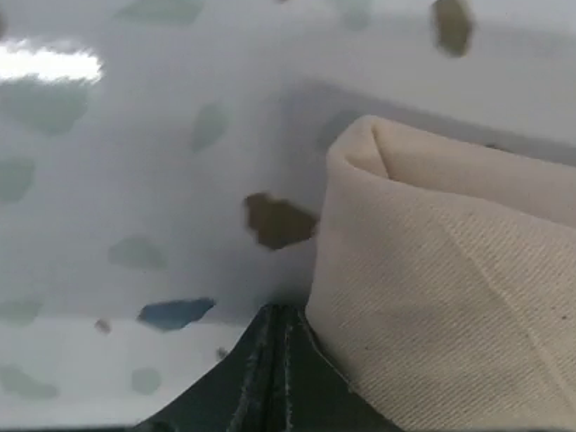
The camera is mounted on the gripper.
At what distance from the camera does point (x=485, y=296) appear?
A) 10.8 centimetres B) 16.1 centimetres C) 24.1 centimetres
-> A
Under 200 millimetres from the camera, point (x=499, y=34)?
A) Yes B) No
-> A
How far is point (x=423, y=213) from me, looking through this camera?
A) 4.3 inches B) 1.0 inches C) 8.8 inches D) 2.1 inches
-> A
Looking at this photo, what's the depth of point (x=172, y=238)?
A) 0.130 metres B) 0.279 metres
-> A
